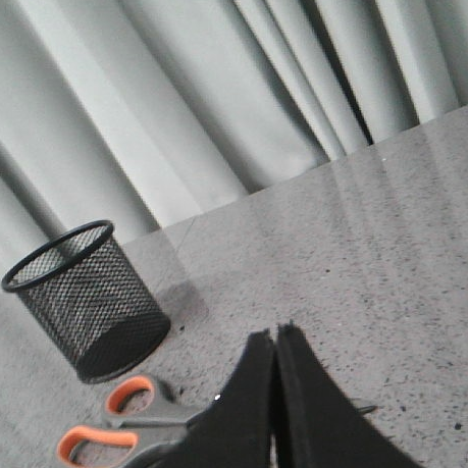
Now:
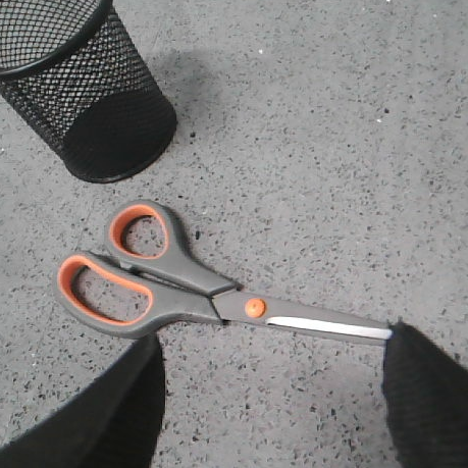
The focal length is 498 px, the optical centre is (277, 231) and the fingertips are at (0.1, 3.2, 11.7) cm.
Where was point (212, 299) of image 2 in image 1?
[188, 426]
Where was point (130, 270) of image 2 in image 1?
[119, 427]
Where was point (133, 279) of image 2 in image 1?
[120, 431]
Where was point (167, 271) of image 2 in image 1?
[151, 417]
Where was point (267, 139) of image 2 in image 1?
[239, 313]
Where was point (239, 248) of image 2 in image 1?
[215, 389]
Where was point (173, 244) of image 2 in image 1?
[158, 395]
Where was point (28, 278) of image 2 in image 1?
[32, 467]
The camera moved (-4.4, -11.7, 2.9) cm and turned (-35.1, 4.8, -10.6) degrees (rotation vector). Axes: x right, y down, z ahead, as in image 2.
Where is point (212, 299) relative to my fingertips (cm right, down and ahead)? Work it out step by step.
In image 1: (188, 426)
Lens distortion: small
With the camera's turn undone = (188, 426) rotated by (35.1, -4.8, 10.6) degrees = (141, 88)
Disparity in y = 88 - 299 = -211 px
Pixels from centre = 88 - 231 = -143 px
Depth = (focal length * move down - pixels from centre * move ahead) / disparity = (498 * (-11.7) - (-143) * 2.9) / (-211) = (-5826.6 - (-414.7)) / (-211) = -5411.9 / (-211) = 25.6 cm
Right of the camera = (x - centre x) * depth / focal length = (212 - 277) * 25.6 / 498 = -3.3 cm
Down from the camera = (y - centre y) * depth / focal length = (299 - 231) * 25.6 / 498 = 3.5 cm
Offset = (right, down, depth) - fingertips = (-3.3, 3.5, 25.6) - (0.1, 3.2, 11.7) = (-3.4, 0.3, 13.9) cm
Is that point where the fingertips would close? no
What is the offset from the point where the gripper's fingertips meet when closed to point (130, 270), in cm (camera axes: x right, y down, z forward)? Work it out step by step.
In image 1: (119, 427)
Lens distortion: small
With the camera's turn undone = (119, 427) rotated by (35.1, -4.8, 10.6) degrees = (71, 76)
Disparity in y = 76 - 270 = -194 px
Pixels from centre = 76 - 231 = -155 px
Depth = (focal length * move down - pixels from centre * move ahead) / disparity = (498 * (-11.7) - (-155) * 2.9) / (-194) = (-5826.6 - (-449.5)) / (-194) = -5377.1 / (-194) = 27.7 cm
Right of the camera = (x - centre x) * depth / focal length = (130 - 277) * 27.7 / 498 = -8.2 cm
Down from the camera = (y - centre y) * depth / focal length = (270 - 231) * 27.7 / 498 = 2.2 cm
Offset = (right, down, depth) - fingertips = (-8.2, 2.2, 27.7) - (0.1, 3.2, 11.7) = (-8.3, -1.0, 16.0) cm
Is that point where the fingertips would close? no
